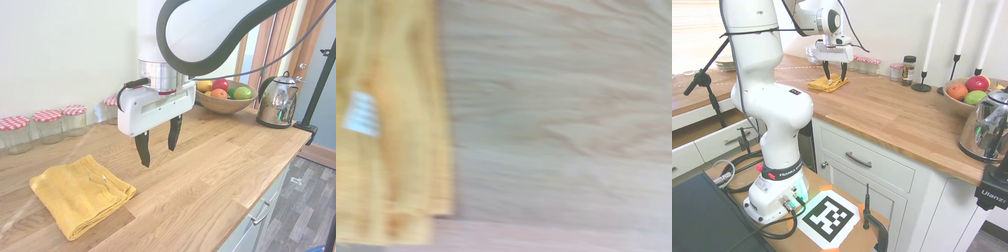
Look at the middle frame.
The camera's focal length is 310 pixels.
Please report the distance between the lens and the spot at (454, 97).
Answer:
~26.0 cm
